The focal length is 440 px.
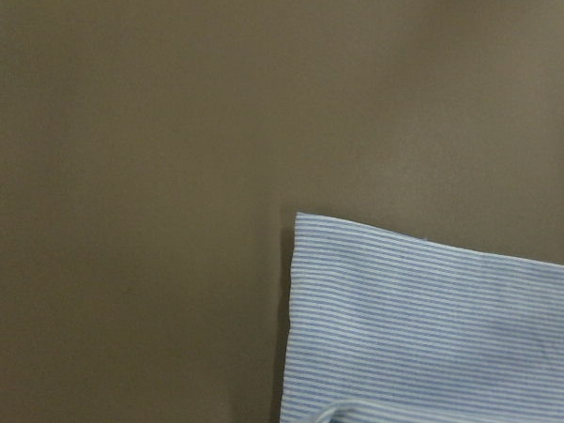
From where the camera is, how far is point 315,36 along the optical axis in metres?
0.25

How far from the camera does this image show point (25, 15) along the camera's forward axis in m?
0.23

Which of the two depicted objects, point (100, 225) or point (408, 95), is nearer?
point (100, 225)

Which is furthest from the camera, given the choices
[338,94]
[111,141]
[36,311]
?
[338,94]

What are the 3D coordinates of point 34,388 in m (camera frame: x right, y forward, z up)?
(-0.104, 0.183, -0.075)

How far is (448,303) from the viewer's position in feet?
0.71

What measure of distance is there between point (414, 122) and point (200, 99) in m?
0.12

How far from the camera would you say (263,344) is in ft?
0.66

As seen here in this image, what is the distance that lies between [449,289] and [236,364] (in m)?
0.11

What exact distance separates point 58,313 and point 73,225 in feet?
0.13

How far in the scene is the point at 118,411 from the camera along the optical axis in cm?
18.5

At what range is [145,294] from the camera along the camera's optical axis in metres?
0.20

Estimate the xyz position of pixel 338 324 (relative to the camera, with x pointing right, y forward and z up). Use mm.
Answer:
(26, 204, -53)

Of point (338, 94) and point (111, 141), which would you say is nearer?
point (111, 141)

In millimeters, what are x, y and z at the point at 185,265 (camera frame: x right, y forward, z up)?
(-46, 206, -26)

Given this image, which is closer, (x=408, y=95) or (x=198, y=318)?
(x=198, y=318)

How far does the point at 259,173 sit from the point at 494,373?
15.1cm

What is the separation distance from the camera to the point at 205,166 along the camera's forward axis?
0.730ft

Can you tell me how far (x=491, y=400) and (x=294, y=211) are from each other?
0.428 feet

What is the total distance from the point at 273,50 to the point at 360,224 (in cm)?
11.2

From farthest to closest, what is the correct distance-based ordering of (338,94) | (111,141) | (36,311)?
(338,94) > (111,141) > (36,311)

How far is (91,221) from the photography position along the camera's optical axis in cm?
20.7

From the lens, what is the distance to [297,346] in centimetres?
19.8
